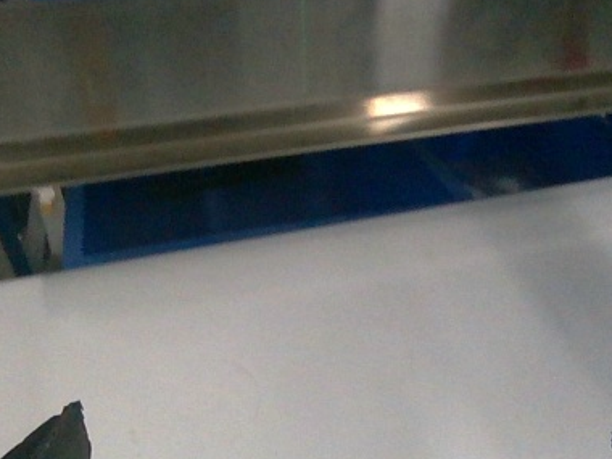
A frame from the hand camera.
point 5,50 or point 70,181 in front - point 5,50
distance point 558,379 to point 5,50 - 34.7cm
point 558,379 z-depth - 38.5cm
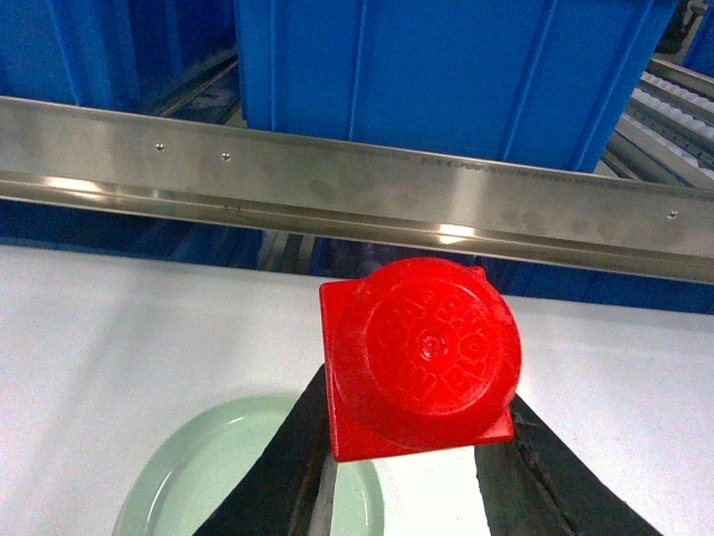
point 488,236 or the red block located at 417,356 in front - the red block located at 417,356
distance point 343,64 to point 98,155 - 22.7cm
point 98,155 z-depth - 38.6cm
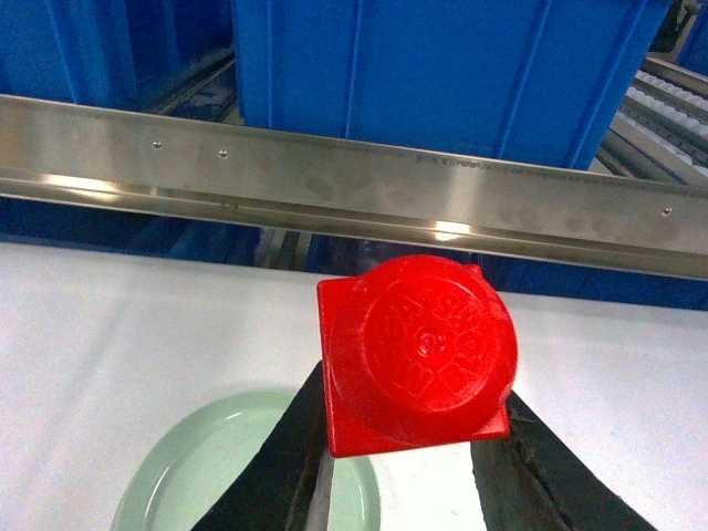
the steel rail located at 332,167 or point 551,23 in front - point 551,23
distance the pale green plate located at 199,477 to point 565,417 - 33.1cm
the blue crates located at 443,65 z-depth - 34.3cm
